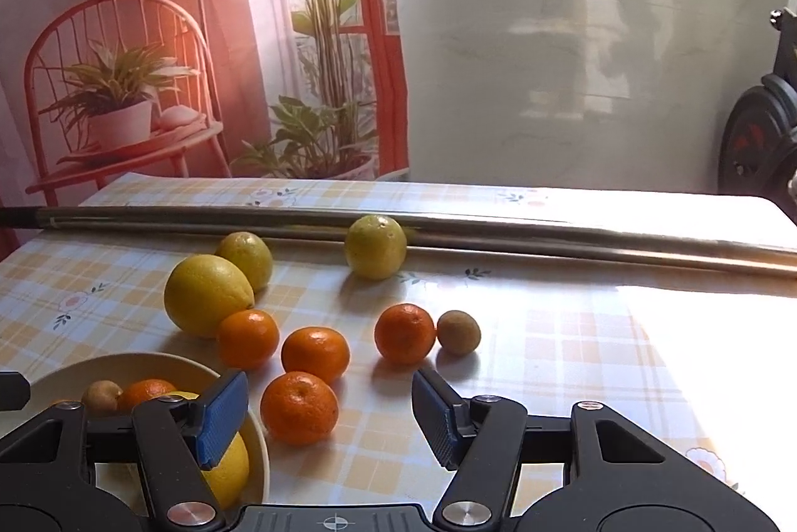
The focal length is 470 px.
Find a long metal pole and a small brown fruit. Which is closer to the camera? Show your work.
Long metal pole: pixel (489, 234), depth ≈ 35.1 cm
Small brown fruit: pixel (457, 330), depth ≈ 26.4 cm
Compare the depths: 26.4 < 35.1
Answer: small brown fruit
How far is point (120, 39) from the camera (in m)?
0.81
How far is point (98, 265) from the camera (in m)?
0.43
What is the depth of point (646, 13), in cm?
96.3
